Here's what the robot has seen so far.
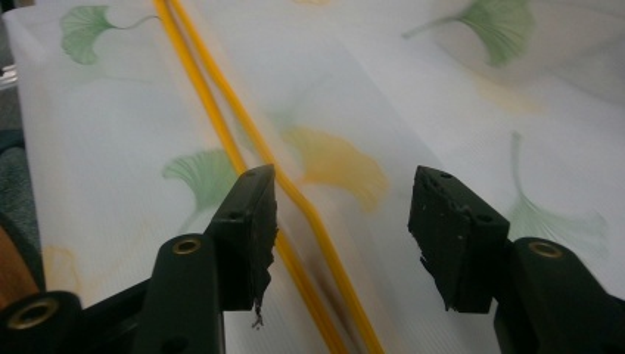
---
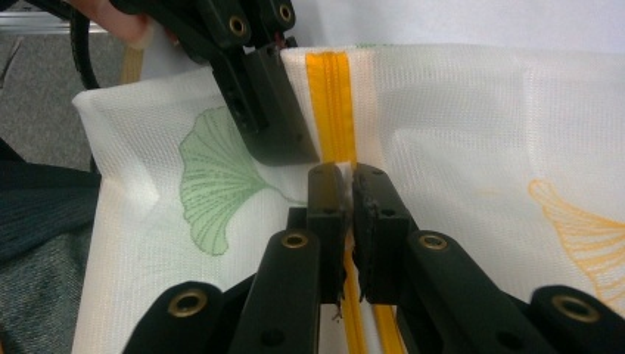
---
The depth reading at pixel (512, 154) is 0.130 m.
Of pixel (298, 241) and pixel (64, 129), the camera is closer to pixel (298, 241).
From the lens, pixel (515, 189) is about 0.126 m away.
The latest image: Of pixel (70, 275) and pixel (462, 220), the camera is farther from pixel (70, 275).
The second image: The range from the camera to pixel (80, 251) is 0.183 m.
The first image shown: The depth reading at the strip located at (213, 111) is 0.176 m.
